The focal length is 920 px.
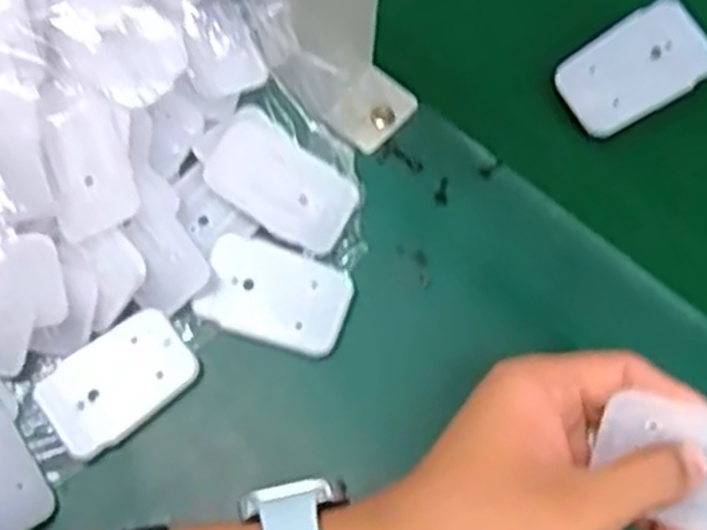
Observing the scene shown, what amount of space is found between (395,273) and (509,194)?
70 millimetres

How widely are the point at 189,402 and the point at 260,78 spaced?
0.16 m

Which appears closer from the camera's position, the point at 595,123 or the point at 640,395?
the point at 640,395

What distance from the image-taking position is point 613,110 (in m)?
0.46

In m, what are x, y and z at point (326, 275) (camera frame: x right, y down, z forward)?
(-0.013, 0.005, 0.431)

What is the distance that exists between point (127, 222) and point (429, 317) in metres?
0.14

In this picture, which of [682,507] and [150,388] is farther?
[150,388]

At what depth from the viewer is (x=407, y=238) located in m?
0.45

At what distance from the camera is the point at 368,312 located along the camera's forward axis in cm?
43.2

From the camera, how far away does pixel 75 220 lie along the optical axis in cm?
41.2

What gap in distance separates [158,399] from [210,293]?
0.05 metres

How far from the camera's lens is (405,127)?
1.527 feet

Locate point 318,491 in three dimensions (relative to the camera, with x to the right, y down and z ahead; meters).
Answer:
(-0.013, 0.085, 0.345)

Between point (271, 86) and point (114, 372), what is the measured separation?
0.527 ft

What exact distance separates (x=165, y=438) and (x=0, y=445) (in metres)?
0.07

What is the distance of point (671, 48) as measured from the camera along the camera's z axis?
45.0cm

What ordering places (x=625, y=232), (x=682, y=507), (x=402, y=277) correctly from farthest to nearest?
1. (x=625, y=232)
2. (x=402, y=277)
3. (x=682, y=507)

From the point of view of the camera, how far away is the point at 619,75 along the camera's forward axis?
17.95 inches

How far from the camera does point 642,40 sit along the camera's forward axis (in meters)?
0.45

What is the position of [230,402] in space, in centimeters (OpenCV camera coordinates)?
(-5.6, 6.2, 41.6)

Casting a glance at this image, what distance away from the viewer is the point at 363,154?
459 mm

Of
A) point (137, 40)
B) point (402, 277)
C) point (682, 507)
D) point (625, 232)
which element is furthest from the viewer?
point (625, 232)
